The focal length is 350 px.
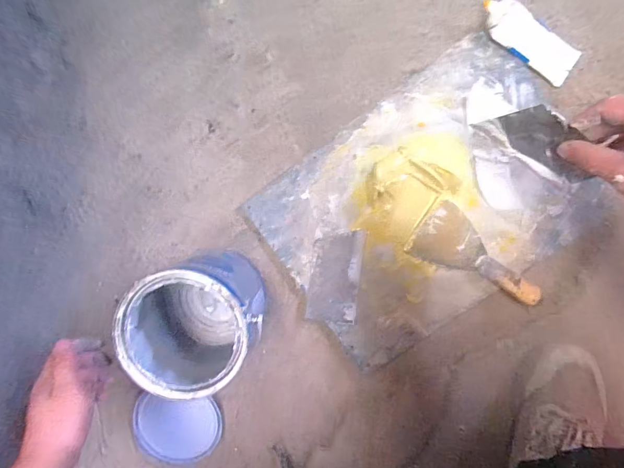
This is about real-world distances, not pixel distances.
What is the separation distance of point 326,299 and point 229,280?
17.0 cm

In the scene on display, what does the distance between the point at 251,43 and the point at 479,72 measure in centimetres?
33.2

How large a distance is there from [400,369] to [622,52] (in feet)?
1.784

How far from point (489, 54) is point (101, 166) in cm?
60.7

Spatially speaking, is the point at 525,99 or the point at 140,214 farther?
the point at 140,214

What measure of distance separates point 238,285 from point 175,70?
0.348 meters

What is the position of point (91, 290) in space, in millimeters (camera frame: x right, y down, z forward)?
(-377, 96, 591)

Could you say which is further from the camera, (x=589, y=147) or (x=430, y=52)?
(x=430, y=52)

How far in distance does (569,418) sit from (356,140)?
45.7cm

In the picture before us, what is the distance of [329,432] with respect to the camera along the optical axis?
0.561 meters

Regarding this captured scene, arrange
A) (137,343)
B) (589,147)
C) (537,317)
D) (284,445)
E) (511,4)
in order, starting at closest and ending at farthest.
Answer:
(589,147) < (137,343) < (511,4) < (537,317) < (284,445)

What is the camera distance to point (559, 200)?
502 mm

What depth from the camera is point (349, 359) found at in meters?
0.542

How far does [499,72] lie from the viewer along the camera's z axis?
0.489 meters

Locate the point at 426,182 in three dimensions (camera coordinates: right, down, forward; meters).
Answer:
(0.163, -0.074, 0.500)

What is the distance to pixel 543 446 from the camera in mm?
439

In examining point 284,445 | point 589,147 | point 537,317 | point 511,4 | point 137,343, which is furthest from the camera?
point 284,445

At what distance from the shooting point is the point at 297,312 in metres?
0.556

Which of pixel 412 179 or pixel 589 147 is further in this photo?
pixel 412 179

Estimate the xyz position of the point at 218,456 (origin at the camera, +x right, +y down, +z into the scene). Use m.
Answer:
(-0.160, 0.378, 0.591)

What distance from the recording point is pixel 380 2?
50.3 cm

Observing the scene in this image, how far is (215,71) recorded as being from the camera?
1.733 ft

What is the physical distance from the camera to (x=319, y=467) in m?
0.566
